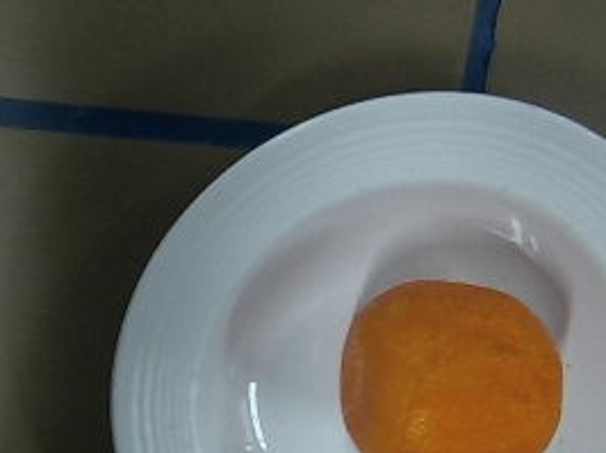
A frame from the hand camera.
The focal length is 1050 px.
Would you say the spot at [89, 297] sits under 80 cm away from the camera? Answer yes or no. yes
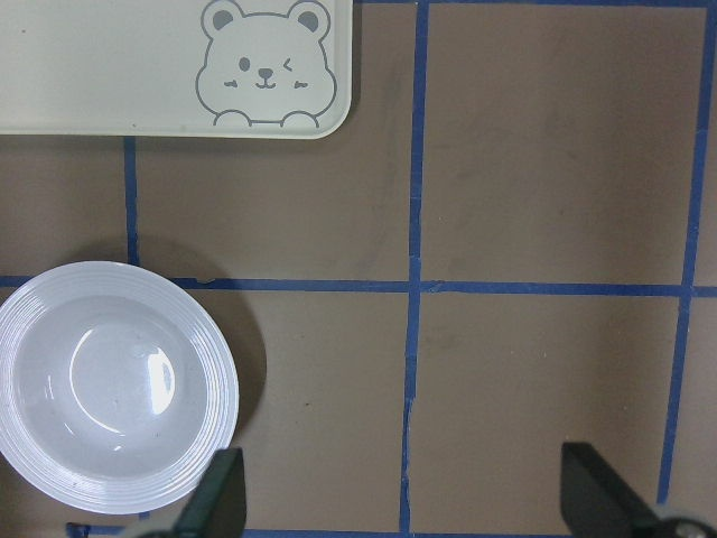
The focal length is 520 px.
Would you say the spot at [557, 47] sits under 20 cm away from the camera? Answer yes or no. no
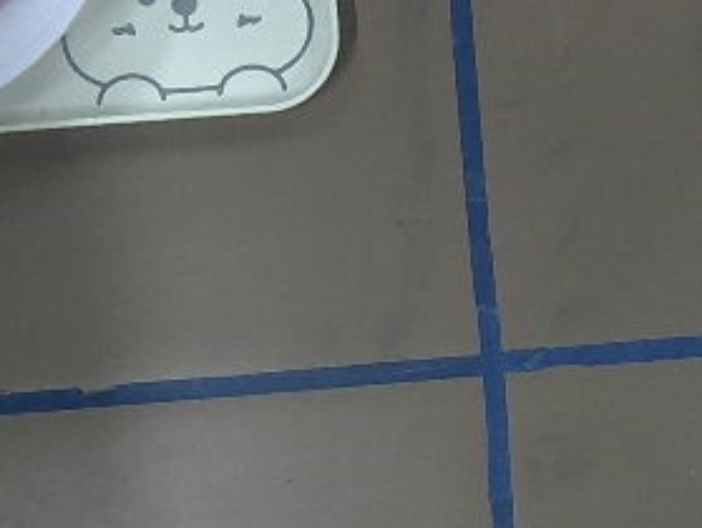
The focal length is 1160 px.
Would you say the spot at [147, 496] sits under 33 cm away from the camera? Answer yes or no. no
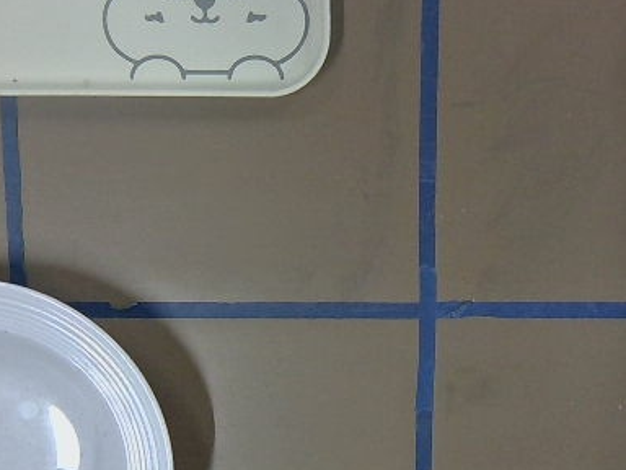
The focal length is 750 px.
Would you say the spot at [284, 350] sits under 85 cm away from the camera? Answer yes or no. yes
